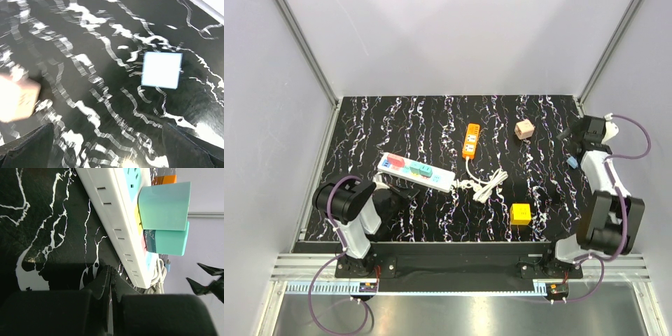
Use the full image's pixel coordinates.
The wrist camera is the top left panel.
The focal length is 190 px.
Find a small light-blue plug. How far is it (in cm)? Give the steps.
Location: (161, 70)
Edges: (159, 87), (163, 52)
Apparent span = √((163 − 159)² + (87 − 52)²) = 35 px
True span ≈ 4.3 cm
Depth = focal length × true span / apparent span = 190 × 4.3 / 35 = 23.3 cm
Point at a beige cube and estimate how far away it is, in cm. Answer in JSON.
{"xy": [11, 97], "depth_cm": 27.9}
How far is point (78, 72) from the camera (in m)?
0.296
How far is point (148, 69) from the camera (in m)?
0.233
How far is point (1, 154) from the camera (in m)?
0.088
